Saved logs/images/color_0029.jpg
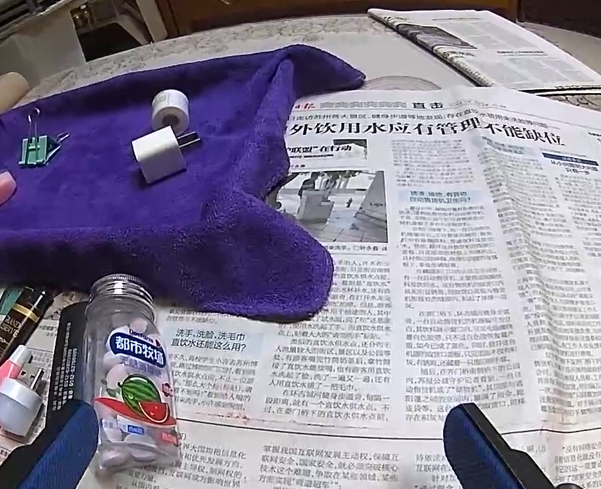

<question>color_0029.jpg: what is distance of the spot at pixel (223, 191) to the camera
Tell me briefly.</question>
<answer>Roughly 0.179 m.</answer>
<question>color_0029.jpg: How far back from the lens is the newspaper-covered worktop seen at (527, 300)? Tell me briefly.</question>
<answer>0.168 m or so.</answer>
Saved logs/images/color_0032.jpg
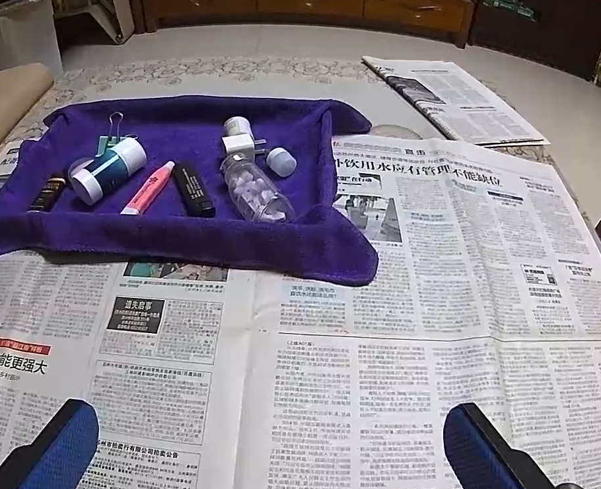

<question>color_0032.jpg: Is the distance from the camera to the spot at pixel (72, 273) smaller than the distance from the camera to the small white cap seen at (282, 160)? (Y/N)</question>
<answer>Y</answer>
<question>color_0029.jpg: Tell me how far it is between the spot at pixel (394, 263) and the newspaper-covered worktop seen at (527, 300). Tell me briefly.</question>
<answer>About 0.068 m apart.</answer>
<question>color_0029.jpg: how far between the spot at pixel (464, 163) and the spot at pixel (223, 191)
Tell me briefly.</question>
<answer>Close to 0.153 m.</answer>
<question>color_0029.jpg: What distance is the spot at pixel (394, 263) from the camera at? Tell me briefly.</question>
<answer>I'd say 0.193 m.</answer>
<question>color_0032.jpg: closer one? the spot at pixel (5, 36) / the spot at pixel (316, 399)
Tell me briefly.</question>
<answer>That would be the spot at pixel (316, 399).</answer>
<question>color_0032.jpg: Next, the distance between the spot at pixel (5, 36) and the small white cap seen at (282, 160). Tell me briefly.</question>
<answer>About 1.435 m.</answer>
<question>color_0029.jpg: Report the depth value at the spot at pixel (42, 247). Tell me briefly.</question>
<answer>About 0.186 m from the camera.</answer>
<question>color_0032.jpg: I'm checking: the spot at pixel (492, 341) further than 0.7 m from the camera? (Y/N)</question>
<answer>N</answer>
